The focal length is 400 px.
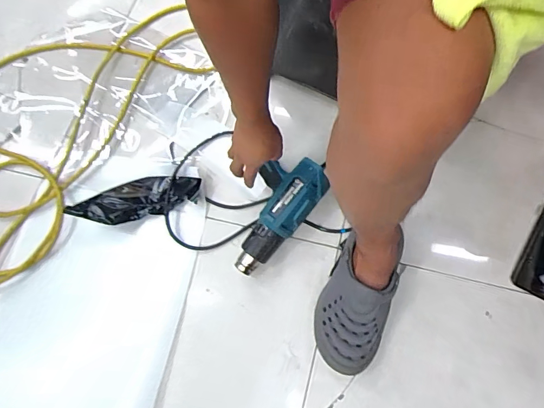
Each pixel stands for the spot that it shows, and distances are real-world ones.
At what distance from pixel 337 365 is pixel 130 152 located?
1.942ft

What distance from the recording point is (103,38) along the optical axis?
91.3 centimetres

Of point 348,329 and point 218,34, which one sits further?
point 348,329

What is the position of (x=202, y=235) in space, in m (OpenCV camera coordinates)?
(-0.125, 0.057, 0.774)

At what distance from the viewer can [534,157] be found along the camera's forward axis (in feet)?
2.388

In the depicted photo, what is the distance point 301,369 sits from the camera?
69.1cm

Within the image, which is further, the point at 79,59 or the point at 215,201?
the point at 79,59

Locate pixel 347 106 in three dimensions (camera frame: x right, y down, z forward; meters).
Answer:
(0.062, -0.079, 0.311)

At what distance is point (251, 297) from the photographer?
0.736 metres

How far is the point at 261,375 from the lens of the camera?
692mm

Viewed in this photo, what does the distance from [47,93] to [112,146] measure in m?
0.205

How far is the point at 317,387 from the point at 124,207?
0.471 m

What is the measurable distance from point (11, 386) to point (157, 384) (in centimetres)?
24.8

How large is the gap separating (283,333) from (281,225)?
18.7 centimetres

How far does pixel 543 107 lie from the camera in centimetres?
77.5

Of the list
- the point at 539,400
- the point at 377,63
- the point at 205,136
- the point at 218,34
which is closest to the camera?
the point at 377,63

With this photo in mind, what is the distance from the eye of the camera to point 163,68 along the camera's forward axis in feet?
2.939

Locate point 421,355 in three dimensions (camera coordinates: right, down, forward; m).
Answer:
(0.258, 0.256, 0.671)

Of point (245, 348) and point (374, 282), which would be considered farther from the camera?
point (245, 348)

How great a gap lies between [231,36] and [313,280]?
462 millimetres

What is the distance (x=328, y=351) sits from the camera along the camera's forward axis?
0.652m

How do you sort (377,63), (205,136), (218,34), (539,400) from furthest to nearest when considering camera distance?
(205,136), (539,400), (218,34), (377,63)

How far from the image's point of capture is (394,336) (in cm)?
68.2
